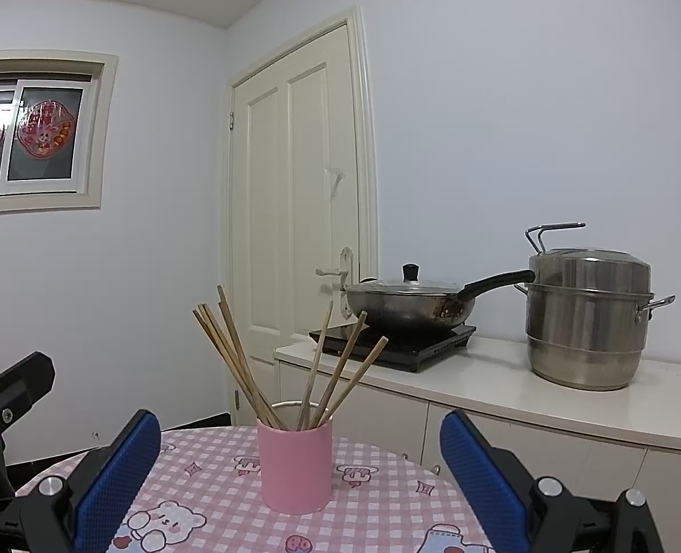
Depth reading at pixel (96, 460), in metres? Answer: About 0.068 m.
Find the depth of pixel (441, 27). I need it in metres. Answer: Around 0.969 m.
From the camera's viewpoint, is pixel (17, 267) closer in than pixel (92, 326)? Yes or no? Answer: yes
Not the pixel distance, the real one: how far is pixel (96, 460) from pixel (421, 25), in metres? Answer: I get 1.400 m.
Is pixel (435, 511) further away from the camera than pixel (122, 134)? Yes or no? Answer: no
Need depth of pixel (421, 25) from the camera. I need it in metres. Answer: 1.015 m.
